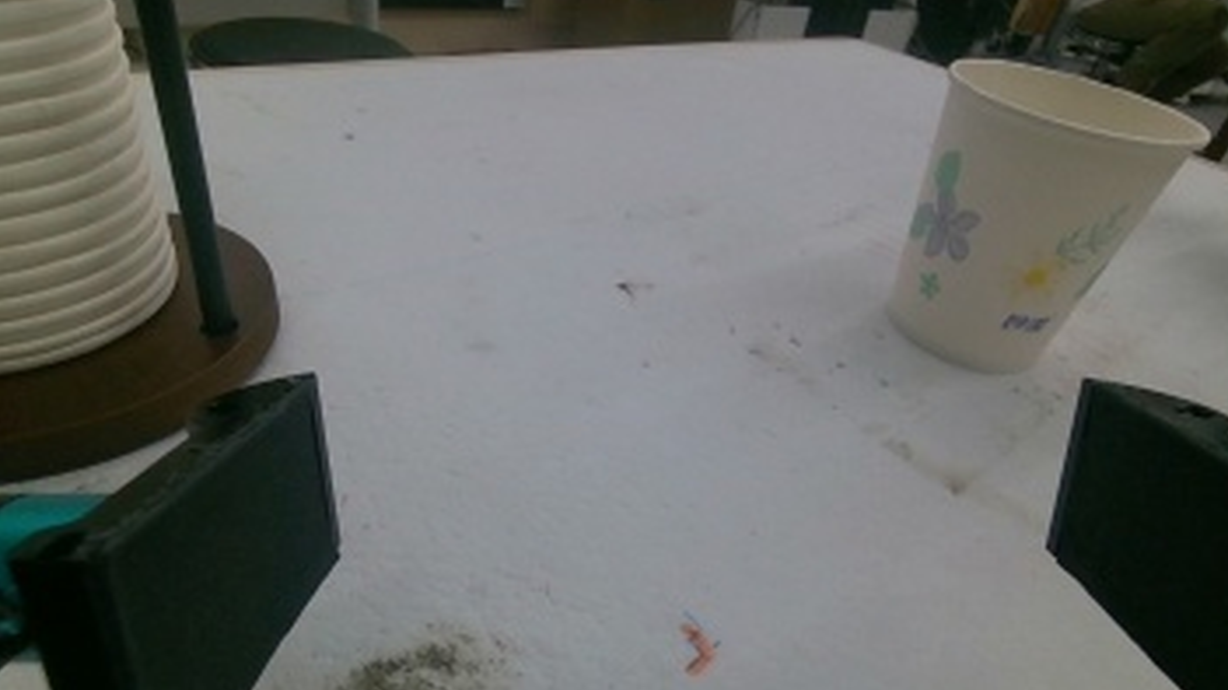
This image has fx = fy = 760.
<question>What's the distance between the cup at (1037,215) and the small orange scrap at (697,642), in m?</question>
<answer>They're about 0.153 meters apart.</answer>
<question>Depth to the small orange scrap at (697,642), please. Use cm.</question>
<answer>14.5 centimeters from the camera.</answer>
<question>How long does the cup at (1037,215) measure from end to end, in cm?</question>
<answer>close to 9.6 centimeters</answer>
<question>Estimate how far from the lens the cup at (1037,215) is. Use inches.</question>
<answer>Somewhere near 8.2 inches.</answer>
